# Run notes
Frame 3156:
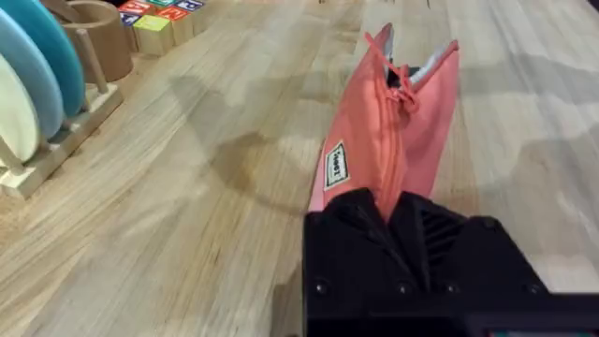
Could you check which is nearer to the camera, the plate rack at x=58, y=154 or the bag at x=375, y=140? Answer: the bag
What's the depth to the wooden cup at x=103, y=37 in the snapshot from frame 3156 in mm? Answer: 315 millimetres
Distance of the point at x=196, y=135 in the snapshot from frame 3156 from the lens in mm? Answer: 308 millimetres
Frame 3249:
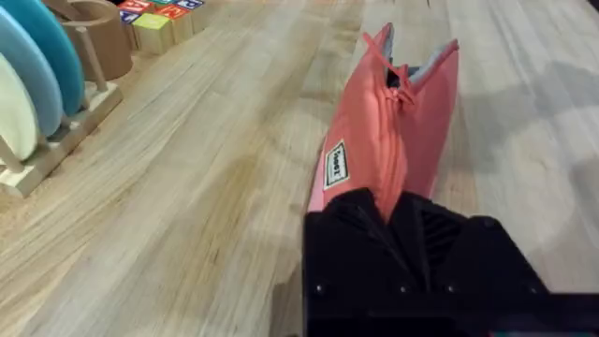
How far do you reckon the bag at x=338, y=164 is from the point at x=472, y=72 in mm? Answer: 321 millimetres
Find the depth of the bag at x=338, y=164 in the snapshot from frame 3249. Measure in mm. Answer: 231 millimetres
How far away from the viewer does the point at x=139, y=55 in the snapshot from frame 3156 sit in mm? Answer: 382 millimetres
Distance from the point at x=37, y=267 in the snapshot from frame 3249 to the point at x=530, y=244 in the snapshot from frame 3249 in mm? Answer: 351 millimetres
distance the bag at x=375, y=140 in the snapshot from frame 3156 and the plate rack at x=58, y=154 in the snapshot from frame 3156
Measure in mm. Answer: 237 millimetres
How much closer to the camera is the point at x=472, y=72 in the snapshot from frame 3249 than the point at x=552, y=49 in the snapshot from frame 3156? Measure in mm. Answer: 81 millimetres
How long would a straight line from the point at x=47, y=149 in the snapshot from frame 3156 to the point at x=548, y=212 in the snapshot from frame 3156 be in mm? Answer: 411 millimetres
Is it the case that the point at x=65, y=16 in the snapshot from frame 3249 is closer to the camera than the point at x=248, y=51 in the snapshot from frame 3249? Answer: yes
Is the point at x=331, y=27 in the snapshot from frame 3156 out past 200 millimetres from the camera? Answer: yes
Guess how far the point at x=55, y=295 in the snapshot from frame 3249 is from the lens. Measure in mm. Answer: 202 millimetres
